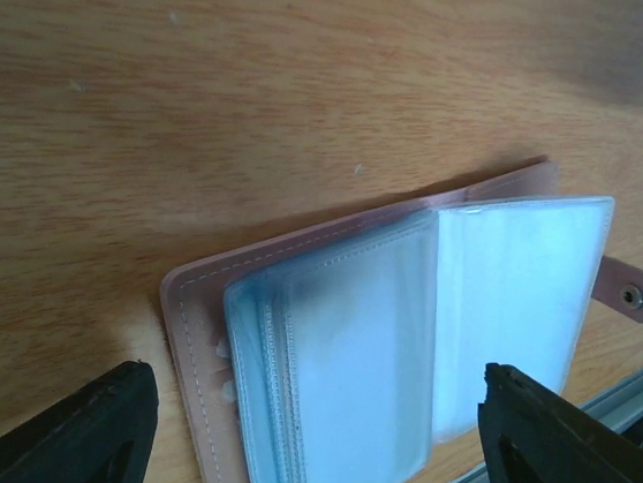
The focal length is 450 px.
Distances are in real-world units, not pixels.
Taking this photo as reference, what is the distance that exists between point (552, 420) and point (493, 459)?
0.026 metres

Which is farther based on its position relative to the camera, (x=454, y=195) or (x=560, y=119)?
(x=560, y=119)

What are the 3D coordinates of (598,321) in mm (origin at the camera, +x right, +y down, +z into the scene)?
(154, 44, 253)

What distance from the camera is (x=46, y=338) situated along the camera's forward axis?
0.093 meters

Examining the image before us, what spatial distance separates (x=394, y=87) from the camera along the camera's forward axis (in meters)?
0.127

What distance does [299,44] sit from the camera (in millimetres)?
107

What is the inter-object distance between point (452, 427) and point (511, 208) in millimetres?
87

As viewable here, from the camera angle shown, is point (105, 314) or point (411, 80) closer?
point (105, 314)

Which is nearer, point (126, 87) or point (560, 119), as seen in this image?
point (126, 87)

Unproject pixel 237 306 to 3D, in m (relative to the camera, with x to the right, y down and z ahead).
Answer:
(-0.019, 0.015, 0.104)

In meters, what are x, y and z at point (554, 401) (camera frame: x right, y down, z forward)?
(0.038, 0.026, 0.075)

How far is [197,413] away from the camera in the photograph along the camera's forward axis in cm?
11.4

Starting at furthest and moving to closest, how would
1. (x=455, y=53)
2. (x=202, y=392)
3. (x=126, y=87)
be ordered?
(x=455, y=53)
(x=202, y=392)
(x=126, y=87)

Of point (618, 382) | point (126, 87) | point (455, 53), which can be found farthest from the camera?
point (618, 382)

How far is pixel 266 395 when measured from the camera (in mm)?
114

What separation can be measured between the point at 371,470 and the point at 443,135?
4.32 inches

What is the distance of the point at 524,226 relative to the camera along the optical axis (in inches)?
5.92

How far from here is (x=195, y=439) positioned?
4.58 inches

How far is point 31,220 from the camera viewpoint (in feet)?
0.280

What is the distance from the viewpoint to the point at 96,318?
9.7 centimetres

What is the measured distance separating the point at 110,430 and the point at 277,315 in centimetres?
4.3

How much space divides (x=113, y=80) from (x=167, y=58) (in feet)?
0.039
